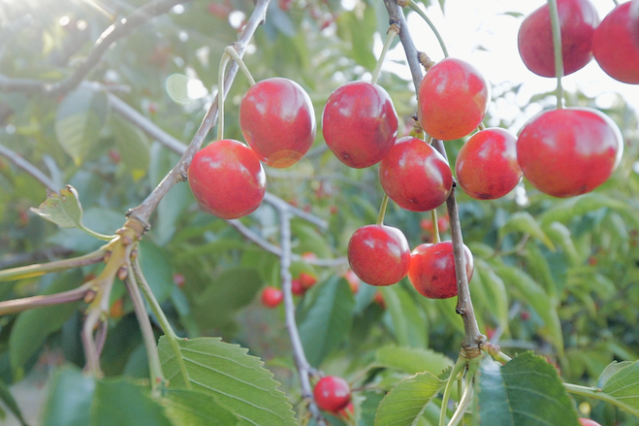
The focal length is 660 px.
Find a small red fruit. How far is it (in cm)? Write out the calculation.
Pixel: (569, 150)
Edge pixels: (517, 159), (621, 141)
Size in pixels = √((621 − 517)² + (159 − 141)²) = 106 px
Actual size ≈ 1.9 cm
Distance = focal length × actual size ÷ size in pixels = 660 × 1.9 ÷ 106 = 11.8 cm
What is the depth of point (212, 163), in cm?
13.9
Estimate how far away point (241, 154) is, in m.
0.141
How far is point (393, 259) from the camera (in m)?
0.152
